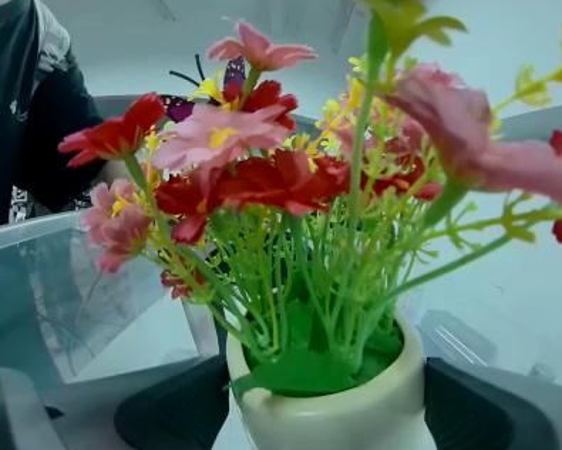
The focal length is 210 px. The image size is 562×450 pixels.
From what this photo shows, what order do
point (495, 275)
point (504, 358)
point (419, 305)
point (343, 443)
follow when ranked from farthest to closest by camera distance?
1. point (419, 305)
2. point (495, 275)
3. point (504, 358)
4. point (343, 443)

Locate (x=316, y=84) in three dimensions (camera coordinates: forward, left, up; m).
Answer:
(2.582, -0.392, 1.830)

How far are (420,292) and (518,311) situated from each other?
19.46 inches

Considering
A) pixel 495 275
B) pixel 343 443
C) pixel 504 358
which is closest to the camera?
pixel 343 443

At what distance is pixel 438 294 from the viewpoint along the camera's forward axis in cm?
70.7

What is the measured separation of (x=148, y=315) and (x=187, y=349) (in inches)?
6.57

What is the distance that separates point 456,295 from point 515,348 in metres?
0.311

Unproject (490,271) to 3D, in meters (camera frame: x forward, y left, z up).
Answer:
(0.487, -0.675, -0.132)

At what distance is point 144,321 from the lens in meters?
0.473

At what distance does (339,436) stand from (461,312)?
2.732 feet

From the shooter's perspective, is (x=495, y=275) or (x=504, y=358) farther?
(x=495, y=275)

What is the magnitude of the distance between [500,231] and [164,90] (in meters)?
3.813

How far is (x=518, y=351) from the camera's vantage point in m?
0.296

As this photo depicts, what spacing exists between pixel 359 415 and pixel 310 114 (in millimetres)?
3031

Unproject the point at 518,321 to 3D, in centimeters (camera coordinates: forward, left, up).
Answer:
(33.1, -64.4, -24.7)

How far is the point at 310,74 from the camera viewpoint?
2565 millimetres

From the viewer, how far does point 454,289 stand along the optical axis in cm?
62.5

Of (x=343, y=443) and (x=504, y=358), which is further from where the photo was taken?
(x=504, y=358)

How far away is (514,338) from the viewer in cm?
32.4

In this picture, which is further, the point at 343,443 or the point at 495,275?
the point at 495,275

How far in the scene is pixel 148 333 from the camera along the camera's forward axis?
0.432 m

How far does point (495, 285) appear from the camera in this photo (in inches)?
17.65

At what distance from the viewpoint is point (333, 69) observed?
8.274 feet
